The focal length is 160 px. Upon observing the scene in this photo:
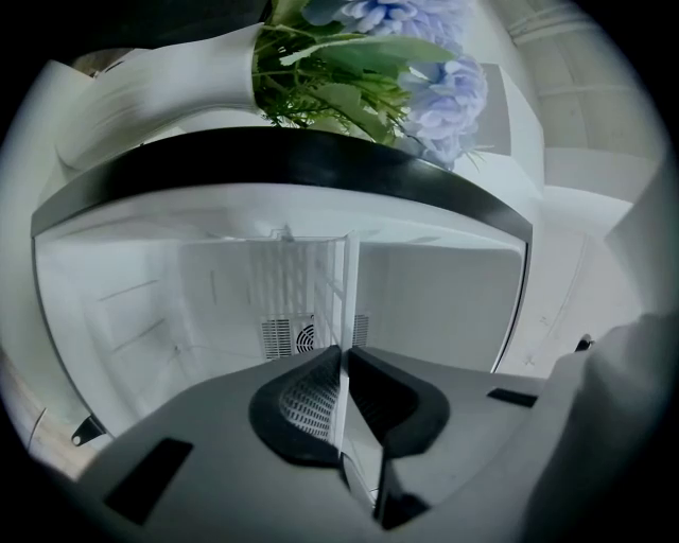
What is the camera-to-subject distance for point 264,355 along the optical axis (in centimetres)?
24.5

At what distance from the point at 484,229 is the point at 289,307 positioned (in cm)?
25.6

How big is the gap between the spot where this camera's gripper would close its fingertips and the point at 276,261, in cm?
17.6

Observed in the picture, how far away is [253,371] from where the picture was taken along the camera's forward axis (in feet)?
0.223

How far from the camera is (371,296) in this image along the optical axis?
285 millimetres

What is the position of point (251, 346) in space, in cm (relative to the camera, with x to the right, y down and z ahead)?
(-15.3, 13.2, 23.7)

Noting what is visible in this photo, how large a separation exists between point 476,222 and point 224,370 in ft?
1.281

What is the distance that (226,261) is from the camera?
0.212 metres

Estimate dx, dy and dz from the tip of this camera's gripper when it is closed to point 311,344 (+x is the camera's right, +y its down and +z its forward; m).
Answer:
(-0.060, 0.076, 0.149)

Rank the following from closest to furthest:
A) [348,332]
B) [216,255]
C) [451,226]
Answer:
1. [451,226]
2. [348,332]
3. [216,255]

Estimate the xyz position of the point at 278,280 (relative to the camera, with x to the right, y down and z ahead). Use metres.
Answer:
(-0.098, 0.017, 0.238)

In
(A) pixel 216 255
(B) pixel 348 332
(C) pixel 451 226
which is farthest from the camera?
(A) pixel 216 255

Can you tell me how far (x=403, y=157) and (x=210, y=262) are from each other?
273 millimetres

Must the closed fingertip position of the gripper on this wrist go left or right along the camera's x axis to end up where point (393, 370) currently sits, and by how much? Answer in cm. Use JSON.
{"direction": "right", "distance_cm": 1.8}

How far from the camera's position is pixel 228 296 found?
0.219 meters

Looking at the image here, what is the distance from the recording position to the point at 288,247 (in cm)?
23.3

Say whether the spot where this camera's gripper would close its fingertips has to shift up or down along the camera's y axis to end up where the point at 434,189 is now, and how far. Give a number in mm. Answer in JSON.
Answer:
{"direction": "up", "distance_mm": 86}

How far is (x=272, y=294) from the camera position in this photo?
23.8 centimetres

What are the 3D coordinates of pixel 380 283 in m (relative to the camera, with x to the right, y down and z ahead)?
(0.071, 0.026, 0.284)

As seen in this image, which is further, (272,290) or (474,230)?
(272,290)

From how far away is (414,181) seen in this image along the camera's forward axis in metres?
0.053

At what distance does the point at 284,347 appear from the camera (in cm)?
25.2

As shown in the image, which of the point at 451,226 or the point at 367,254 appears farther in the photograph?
the point at 367,254

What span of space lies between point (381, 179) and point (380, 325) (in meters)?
0.289

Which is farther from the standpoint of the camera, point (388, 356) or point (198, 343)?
point (198, 343)

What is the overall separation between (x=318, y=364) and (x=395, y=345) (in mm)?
213

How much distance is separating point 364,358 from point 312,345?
201 millimetres
